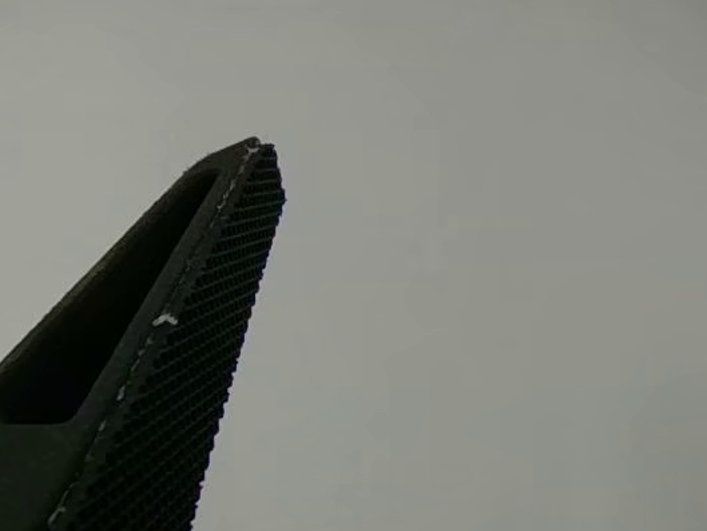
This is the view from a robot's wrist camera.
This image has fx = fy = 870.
**Question:** For this image, is point (626, 245) less than 25in away from the camera?
**Answer:** Yep.

**Question:** point (393, 36) vs point (620, 137), which is further away
**Answer:** point (393, 36)

**Question:** distance camera point (170, 100)
I need it in inches. No need to be exact. Just the number.
**Answer:** 15

**Question:** How far off is point (194, 15) from whoever took this picture? I need it in inches. No need to be exact. Just the number.
**Answer:** 17

